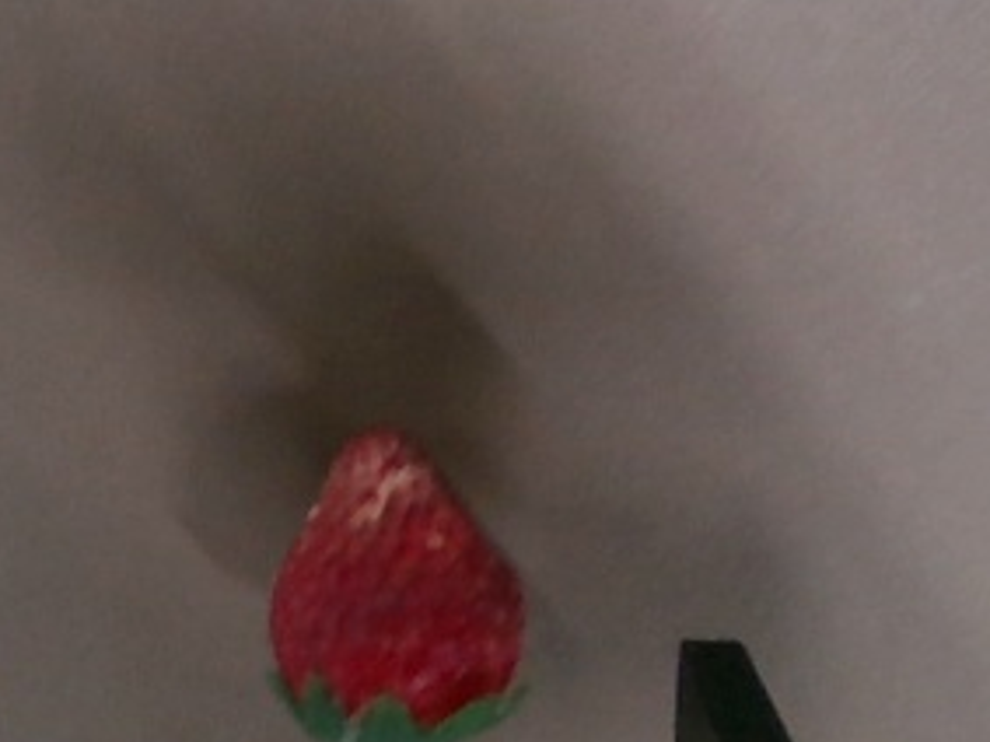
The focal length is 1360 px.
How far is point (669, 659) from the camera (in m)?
0.181
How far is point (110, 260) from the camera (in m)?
0.167
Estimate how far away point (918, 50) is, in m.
0.158
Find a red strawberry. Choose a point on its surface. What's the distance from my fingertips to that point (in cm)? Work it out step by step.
Where the fingertips would meet: pixel (331, 685), depth ≈ 16.4 cm
Red strawberry: pixel (393, 614), depth ≈ 15.2 cm
Ahead = object depth - fingertip depth = 15.2 - 16.4 = -1.2 cm
Right of the fingertips ≈ 0.8 cm
Down from the fingertips ≈ -1.3 cm
Total distance = √(ahead² + right² + down²) = √((-1.2)² + 0.8² + (-1.3)²) = 1.9 cm
